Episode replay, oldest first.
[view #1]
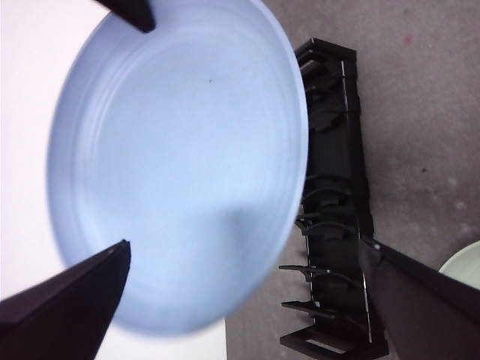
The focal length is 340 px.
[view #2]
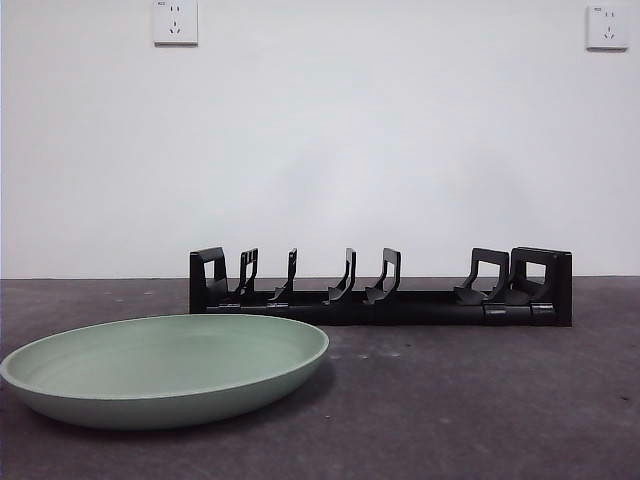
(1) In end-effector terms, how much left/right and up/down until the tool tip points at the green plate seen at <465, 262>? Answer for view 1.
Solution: 21.0 cm right and 11.7 cm down, roughly.
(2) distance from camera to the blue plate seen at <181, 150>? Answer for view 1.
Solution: 22.7 cm from the camera.
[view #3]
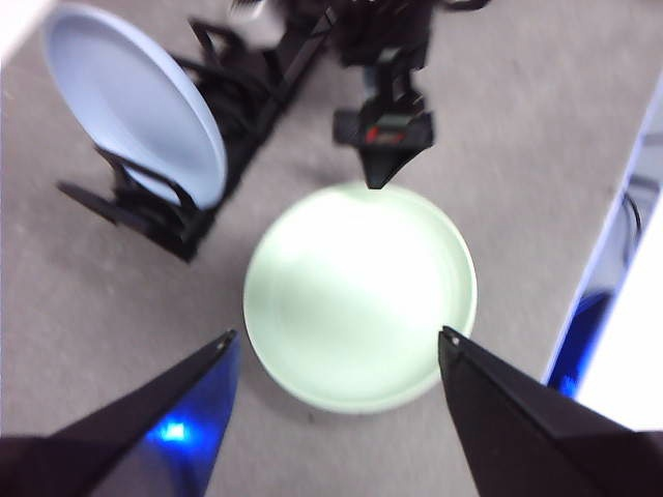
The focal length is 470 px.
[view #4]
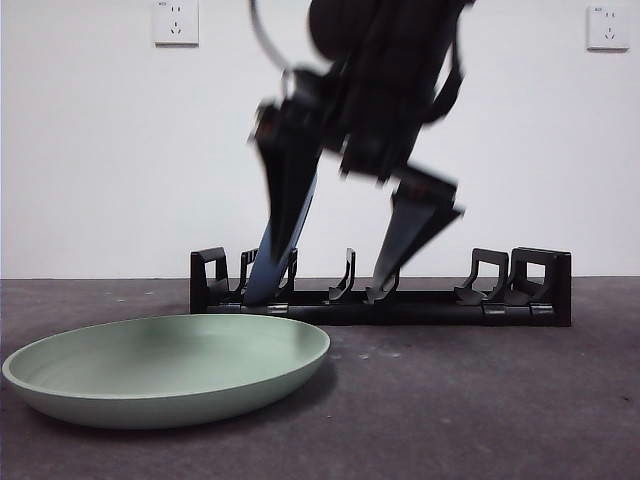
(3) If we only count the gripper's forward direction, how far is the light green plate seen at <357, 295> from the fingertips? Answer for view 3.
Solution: Around 26.5 cm to go.
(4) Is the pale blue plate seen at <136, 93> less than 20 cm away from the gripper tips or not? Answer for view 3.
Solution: No
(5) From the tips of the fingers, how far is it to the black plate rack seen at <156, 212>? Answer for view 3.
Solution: 40.1 cm away.
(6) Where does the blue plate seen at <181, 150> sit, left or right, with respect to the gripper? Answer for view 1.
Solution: Easy: left.
